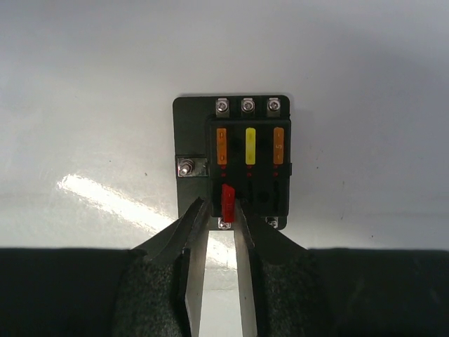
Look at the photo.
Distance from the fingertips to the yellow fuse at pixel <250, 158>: 3.1 centimetres.
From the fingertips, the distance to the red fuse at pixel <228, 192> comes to 0.9 centimetres.
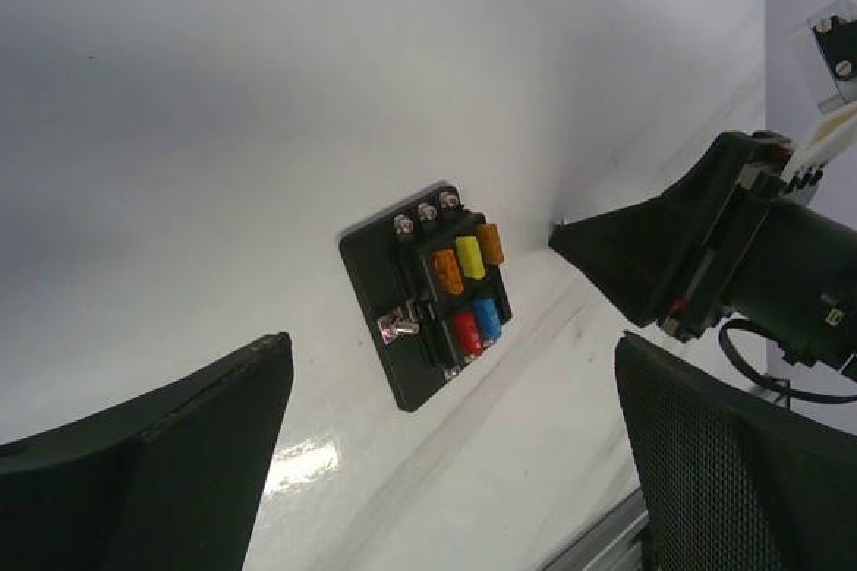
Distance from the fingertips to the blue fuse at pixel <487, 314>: 10.4 centimetres.
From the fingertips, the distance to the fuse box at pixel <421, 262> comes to 8.9 centimetres.
